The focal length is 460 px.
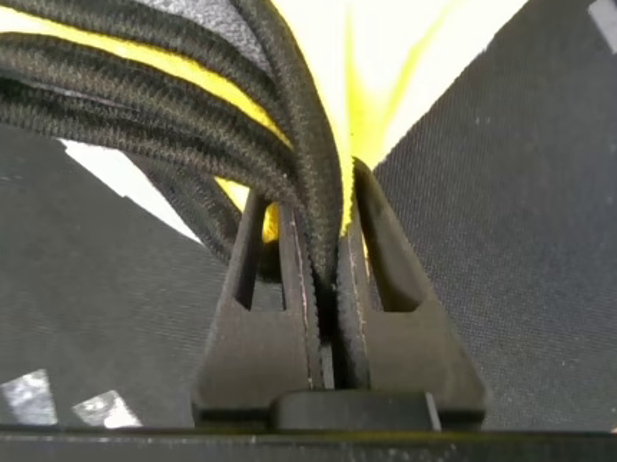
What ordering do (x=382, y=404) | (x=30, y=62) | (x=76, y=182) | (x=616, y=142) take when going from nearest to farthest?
(x=382, y=404) < (x=30, y=62) < (x=76, y=182) < (x=616, y=142)

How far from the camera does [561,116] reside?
22.1cm

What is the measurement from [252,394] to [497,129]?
18.6 centimetres

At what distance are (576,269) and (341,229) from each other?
181 mm

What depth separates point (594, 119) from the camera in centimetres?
22.4

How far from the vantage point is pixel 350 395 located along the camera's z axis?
0.068 meters

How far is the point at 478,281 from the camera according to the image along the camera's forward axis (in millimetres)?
223

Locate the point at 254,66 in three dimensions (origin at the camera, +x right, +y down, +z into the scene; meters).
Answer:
(-0.012, -0.036, 0.100)

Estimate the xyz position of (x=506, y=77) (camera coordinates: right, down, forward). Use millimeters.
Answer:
(87, -68, 215)

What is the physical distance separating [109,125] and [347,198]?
0.184 feet

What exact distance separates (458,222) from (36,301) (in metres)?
0.190

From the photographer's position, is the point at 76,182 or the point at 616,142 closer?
the point at 76,182

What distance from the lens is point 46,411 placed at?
0.193 m

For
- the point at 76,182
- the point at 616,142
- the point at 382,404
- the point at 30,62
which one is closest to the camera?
the point at 382,404

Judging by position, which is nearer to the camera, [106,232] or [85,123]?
[85,123]

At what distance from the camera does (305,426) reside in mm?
65

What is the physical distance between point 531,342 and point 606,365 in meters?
0.040

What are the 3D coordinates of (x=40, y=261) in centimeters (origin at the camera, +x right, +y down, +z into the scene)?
(-11.4, 1.3, 18.5)

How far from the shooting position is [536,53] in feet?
0.708

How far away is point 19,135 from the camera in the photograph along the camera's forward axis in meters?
0.178

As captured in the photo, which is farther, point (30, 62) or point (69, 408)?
point (69, 408)

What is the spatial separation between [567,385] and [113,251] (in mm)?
222

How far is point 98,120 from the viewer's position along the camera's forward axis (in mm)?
101
